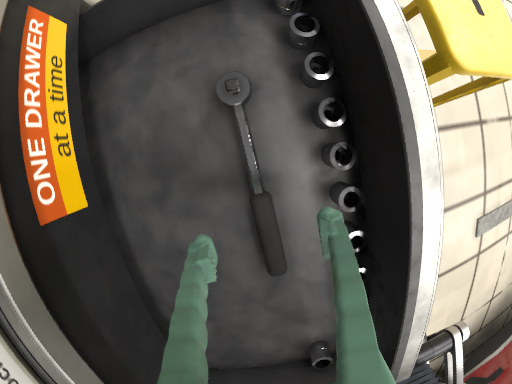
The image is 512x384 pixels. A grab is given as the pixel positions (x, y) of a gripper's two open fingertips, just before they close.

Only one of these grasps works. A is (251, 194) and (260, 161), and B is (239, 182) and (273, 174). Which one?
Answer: B

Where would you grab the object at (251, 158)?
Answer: [[240, 181], [271, 173]]

